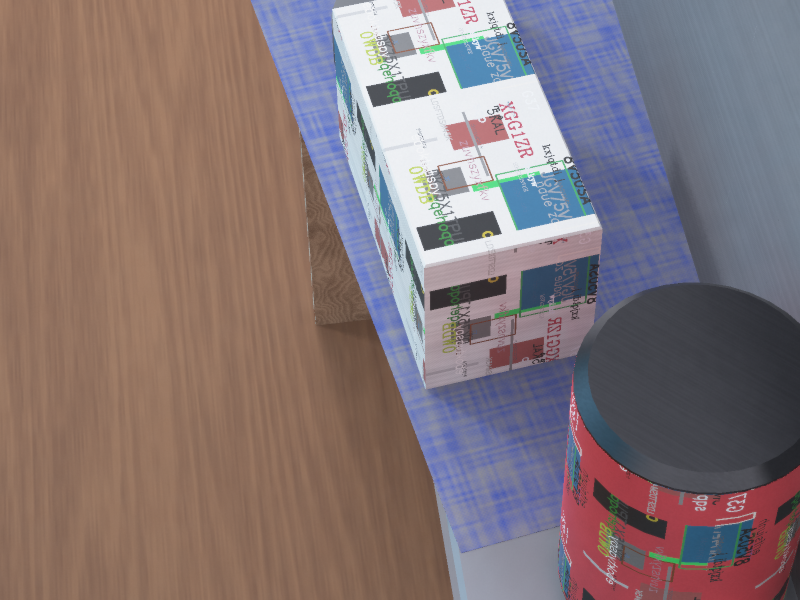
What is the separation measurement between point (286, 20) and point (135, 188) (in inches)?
36.55

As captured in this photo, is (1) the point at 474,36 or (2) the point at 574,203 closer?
(2) the point at 574,203

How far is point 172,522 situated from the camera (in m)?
1.55

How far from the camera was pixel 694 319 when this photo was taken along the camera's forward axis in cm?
60.5

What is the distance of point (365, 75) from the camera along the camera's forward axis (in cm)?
72.5

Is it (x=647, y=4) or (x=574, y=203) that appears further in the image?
(x=647, y=4)

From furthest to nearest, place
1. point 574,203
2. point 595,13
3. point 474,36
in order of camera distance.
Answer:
point 595,13 → point 474,36 → point 574,203

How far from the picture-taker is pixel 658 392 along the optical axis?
0.59 m

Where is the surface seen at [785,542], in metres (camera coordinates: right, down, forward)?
(0.114, 0.072, 0.616)

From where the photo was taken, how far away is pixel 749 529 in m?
0.59

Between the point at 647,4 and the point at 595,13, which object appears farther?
the point at 595,13

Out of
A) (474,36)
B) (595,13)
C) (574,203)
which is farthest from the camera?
(595,13)

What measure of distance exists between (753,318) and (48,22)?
1360 millimetres

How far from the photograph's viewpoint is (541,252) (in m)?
0.68

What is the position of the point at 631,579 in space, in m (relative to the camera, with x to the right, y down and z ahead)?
(0.069, 0.083, 0.620)

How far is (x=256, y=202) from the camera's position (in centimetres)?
173.9

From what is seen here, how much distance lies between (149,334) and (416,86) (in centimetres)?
96.3

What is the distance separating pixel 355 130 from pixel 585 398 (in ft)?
0.65

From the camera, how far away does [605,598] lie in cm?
63.8

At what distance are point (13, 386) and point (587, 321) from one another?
98.1 cm

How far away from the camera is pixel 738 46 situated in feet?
2.15

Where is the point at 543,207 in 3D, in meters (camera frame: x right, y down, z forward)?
(0.047, -0.030, 0.686)

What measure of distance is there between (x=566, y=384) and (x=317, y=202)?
2.723ft
